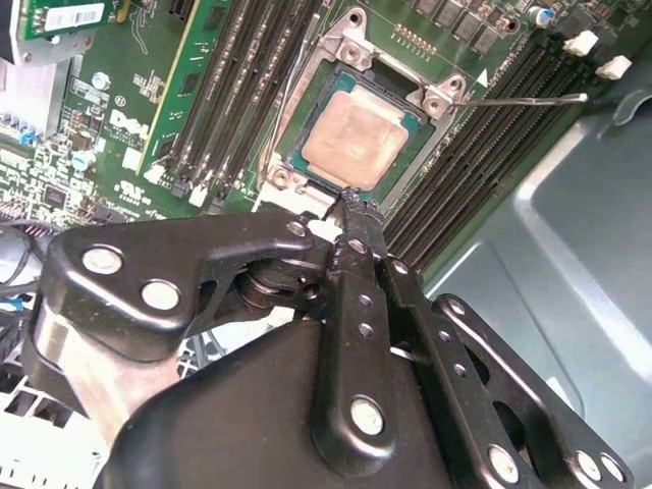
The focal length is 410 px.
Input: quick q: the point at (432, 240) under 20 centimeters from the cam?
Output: No
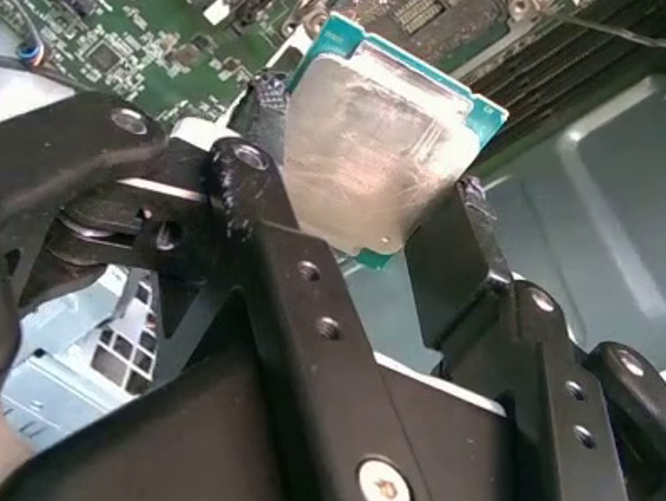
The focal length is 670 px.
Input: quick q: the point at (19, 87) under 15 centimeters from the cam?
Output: No
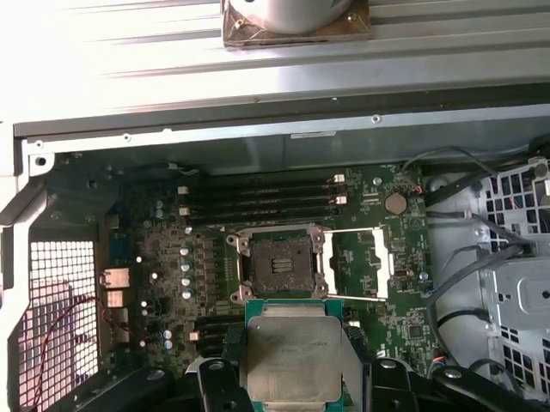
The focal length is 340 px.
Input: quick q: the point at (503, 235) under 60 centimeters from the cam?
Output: Yes
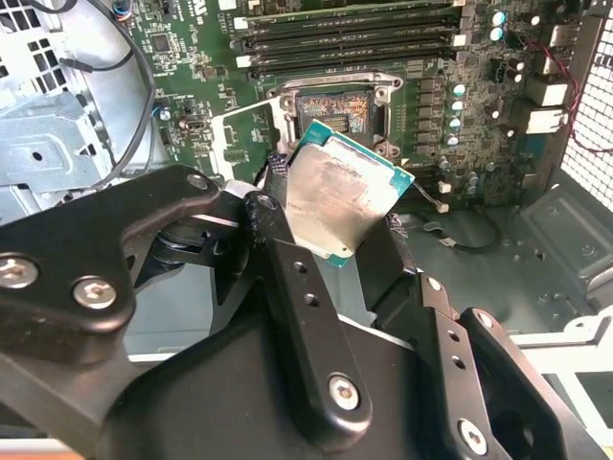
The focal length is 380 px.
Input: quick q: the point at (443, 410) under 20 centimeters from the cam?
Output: Yes
